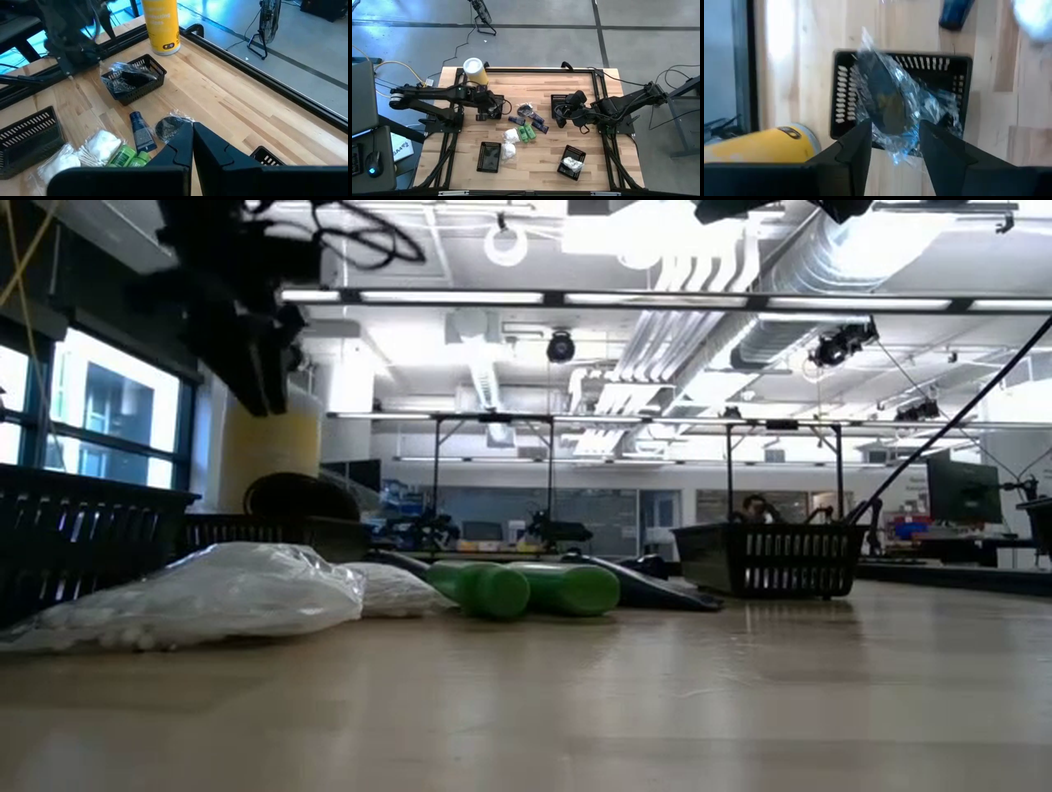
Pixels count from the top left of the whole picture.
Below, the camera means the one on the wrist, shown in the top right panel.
The dark blue tube at x=955, y=13 sits 161 mm from the gripper's fingertips.
The picture puts the yellow canister at x=761, y=147 at a depth of 224 mm.
Horizontally, the yellow canister at x=761, y=147 is offset from the gripper to the left.
